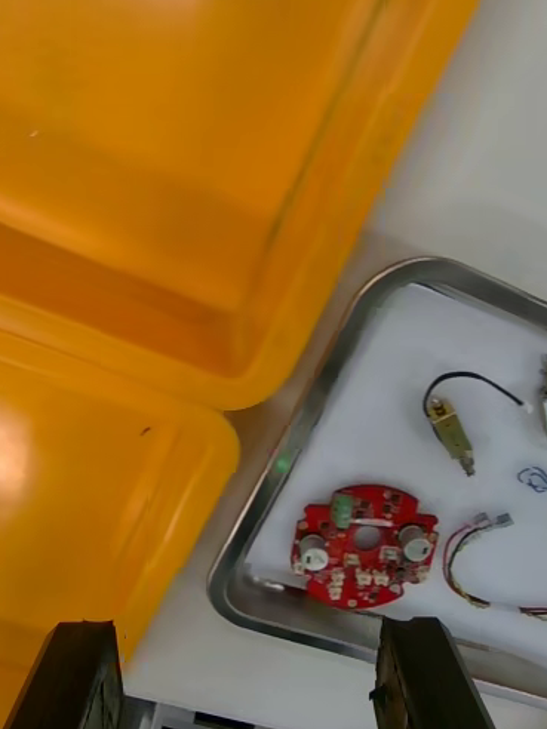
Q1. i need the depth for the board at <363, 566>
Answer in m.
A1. 0.375 m or so.

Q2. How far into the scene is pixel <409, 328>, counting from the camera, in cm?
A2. Pixel <409, 328> sits about 31.6 cm away.

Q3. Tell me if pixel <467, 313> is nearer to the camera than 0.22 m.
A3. nope

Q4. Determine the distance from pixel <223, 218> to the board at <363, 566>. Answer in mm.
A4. I'd say 235 mm.

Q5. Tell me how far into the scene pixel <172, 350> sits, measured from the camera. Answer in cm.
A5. Looks like 25.0 cm.

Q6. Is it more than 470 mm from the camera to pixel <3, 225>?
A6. nope

